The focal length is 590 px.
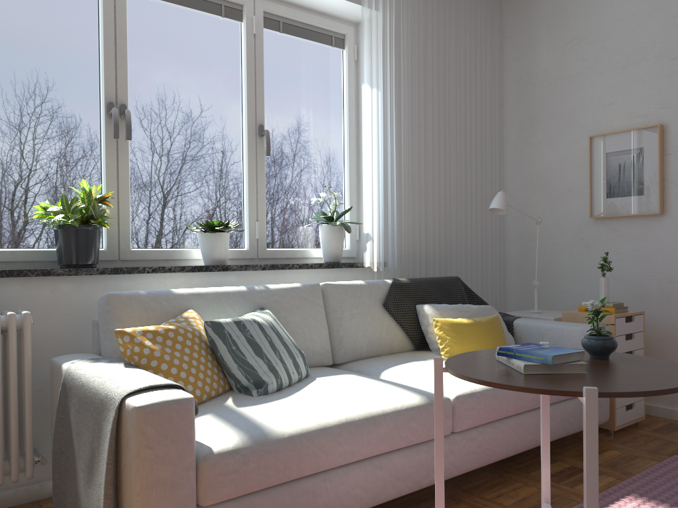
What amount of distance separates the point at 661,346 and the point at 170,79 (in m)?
3.15

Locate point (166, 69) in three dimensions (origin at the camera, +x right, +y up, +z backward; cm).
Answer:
(-88, 99, -298)

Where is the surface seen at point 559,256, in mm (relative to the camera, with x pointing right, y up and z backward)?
(1493, 49, -3970)

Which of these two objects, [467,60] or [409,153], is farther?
[467,60]

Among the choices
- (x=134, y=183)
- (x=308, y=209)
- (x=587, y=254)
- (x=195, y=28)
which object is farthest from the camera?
(x=587, y=254)

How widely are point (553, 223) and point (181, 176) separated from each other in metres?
2.48

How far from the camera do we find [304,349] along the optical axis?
270cm

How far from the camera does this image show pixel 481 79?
400cm

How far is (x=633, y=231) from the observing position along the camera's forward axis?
11.7 feet

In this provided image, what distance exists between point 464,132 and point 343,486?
8.79ft

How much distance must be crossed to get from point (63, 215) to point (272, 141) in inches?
51.8

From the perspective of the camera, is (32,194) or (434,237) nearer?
(32,194)

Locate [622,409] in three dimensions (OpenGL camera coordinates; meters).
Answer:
(1.52, -0.78, -3.15)

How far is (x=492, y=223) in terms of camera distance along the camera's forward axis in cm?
409

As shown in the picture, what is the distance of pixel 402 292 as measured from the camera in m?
3.16

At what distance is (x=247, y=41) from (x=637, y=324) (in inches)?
105

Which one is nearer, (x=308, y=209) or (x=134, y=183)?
(x=134, y=183)

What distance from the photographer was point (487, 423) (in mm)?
2414

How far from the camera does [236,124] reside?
3.23 metres

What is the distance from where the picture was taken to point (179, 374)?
2.00 metres

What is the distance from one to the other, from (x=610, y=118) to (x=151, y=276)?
2911mm

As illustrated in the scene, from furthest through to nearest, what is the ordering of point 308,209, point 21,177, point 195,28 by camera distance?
point 308,209 > point 195,28 > point 21,177

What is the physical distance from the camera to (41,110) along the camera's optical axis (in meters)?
2.62
